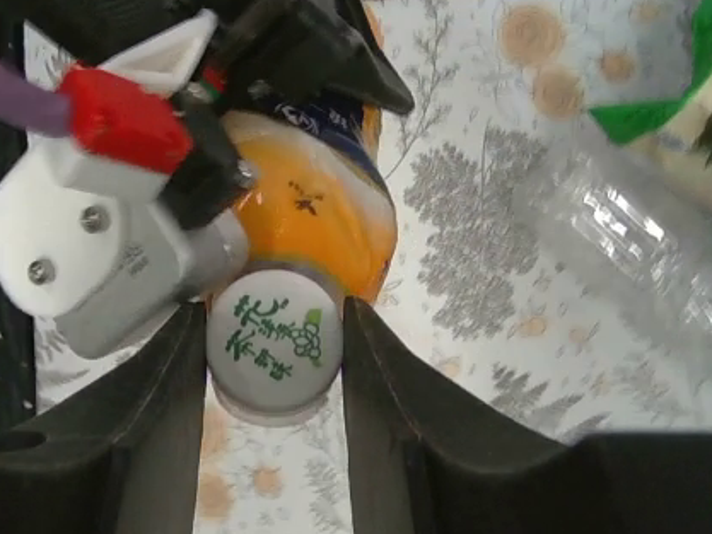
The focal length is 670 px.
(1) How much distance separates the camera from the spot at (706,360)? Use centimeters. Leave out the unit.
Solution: 41.9
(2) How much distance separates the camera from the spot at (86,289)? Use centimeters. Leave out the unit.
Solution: 13.3
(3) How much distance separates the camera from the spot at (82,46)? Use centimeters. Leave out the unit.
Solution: 17.2
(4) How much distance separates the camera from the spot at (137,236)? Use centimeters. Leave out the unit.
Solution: 12.8
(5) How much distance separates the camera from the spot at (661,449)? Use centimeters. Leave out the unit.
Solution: 3.6
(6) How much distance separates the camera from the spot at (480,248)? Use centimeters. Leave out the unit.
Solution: 42.3
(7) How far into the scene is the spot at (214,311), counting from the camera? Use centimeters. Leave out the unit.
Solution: 13.3
